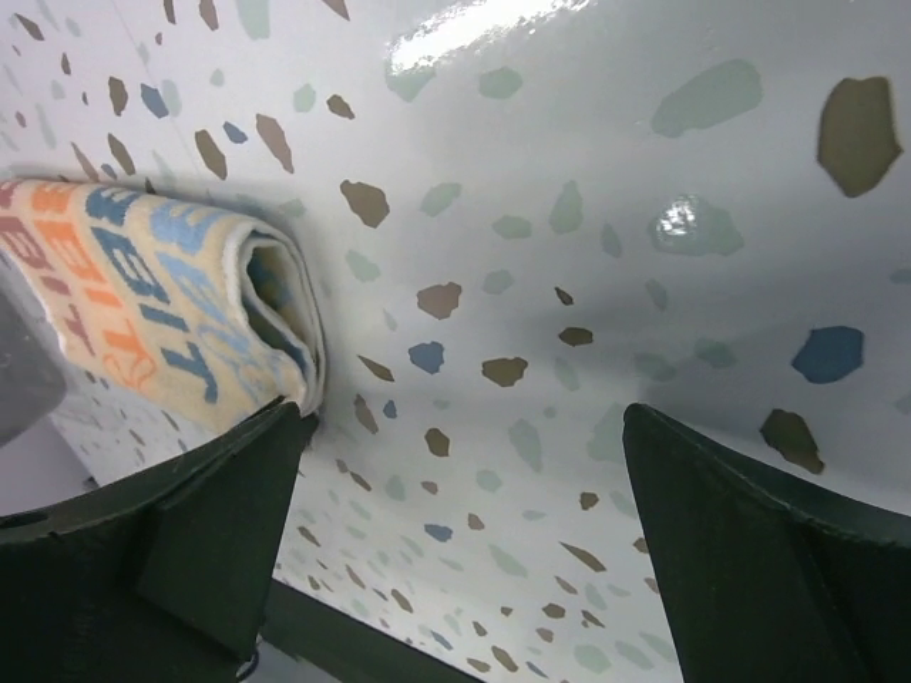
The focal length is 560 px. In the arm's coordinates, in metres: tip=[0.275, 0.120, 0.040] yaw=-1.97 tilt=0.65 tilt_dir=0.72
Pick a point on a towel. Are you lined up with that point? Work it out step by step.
Towel: pixel (178, 299)
Where the gripper would land if lowered vertically: (524, 356)
Error right in the image ≈ -0.156 m
Error up in the image ≈ -0.018 m (measured in the arm's xy plane; from this camera angle, the point appears above the landing spot)
Image right, in the arm's axes = (cos(yaw), sin(yaw)) = (cos(-1.97), sin(-1.97)) = (-0.389, -0.921)
Image up, in the arm's axes = (-sin(yaw), cos(yaw)) = (0.921, -0.389)
Move = error right × image right + error up × image up = -0.156 × (-0.389, -0.921) + (-0.018) × (0.921, -0.389) = (0.044, 0.151) m
New position = tip + move = (0.275, 0.120) + (0.044, 0.151) = (0.319, 0.271) m
Distance to move = √(0.044² + 0.151²) = 0.157 m
Lined up (within 0.02 m)? 0.157 ≥ 0.02, so no
